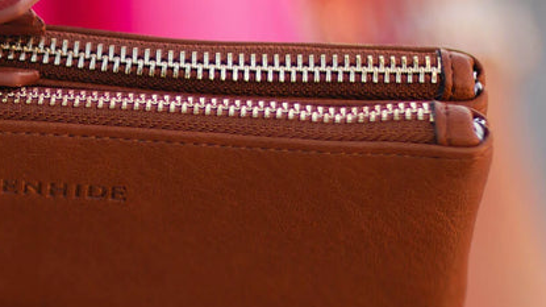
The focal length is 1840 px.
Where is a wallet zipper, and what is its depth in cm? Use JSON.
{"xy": [53, 103], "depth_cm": 39.2}
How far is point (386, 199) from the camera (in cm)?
39.6
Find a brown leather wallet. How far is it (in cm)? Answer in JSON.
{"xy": [9, 190], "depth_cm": 39.9}
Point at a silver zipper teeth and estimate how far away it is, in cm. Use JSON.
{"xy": [69, 95], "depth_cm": 39.5}
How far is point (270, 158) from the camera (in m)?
0.392
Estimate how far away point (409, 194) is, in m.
0.394
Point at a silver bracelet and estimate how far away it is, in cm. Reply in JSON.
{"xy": [465, 17], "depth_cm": 60.6}
